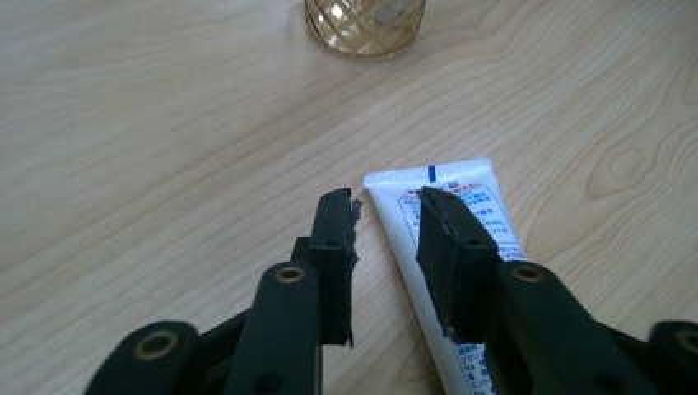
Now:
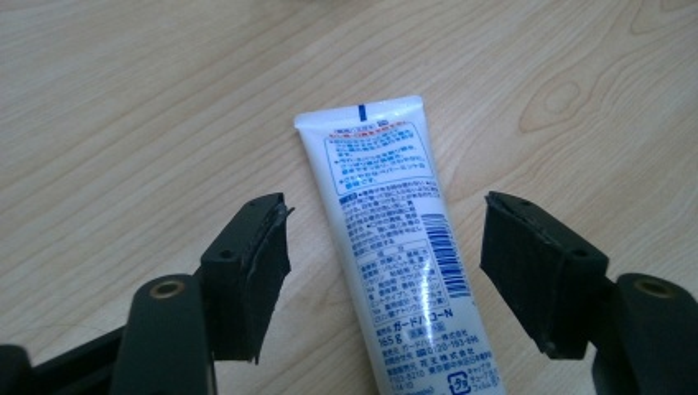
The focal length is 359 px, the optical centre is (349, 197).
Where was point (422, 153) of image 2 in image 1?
[502, 217]
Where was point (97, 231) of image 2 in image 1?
[156, 289]
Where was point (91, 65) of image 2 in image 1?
[157, 118]
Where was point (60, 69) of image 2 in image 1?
[127, 122]
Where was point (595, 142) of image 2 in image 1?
[668, 209]
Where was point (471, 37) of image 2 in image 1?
[529, 102]
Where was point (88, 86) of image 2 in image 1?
[153, 138]
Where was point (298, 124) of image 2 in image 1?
[367, 183]
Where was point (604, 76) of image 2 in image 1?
[666, 143]
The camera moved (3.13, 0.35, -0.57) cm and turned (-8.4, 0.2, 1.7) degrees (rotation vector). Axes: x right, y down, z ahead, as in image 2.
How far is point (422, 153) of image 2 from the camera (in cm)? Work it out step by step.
Match in image 1: (502, 217)
Lens distortion: small
With the camera's turn undone = (502, 217) rotated by (8.4, -0.2, -1.7) degrees = (501, 160)
Shift in x = 501 - 422 = 79 px
Pixels from centre = 501 - 349 = 152 px
Depth = (focal length * move right - pixels from centre * move ahead) / shift = (359 * 3.13 - 152 * (-0.57)) / 79 = (1123.67 - (-86.64)) / 79 = 1210.31 / 79 = 15.3 cm
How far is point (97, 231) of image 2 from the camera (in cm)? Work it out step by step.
Match in image 1: (156, 289)
Lens distortion: small
With the camera's turn undone = (156, 289) rotated by (8.4, -0.2, -1.7) degrees = (162, 240)
Shift in x = 162 - 97 = 65 px
Pixels from centre = 162 - 349 = -187 px
Depth = (focal length * move right - pixels from centre * move ahead) / shift = (359 * 3.13 - (-187) * (-0.57)) / 65 = (1123.67 - 106.59) / 65 = 1017.08 / 65 = 15.6 cm
